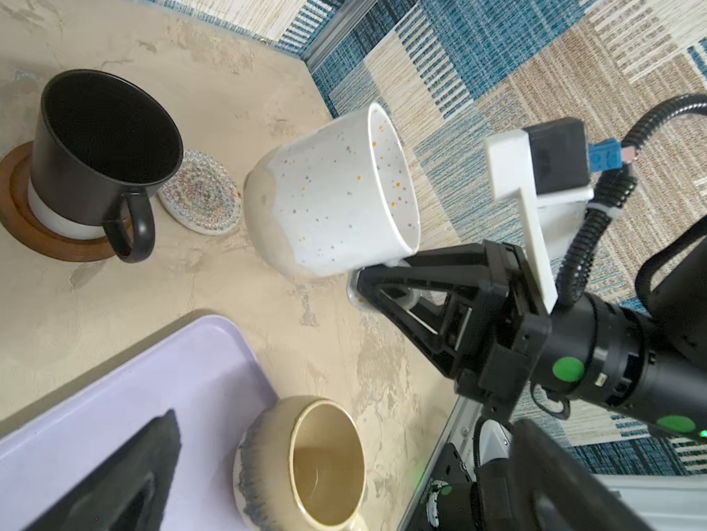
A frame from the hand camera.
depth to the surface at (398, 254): 207 mm
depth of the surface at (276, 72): 635 mm
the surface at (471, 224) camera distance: 694 mm
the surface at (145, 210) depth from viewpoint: 243 mm
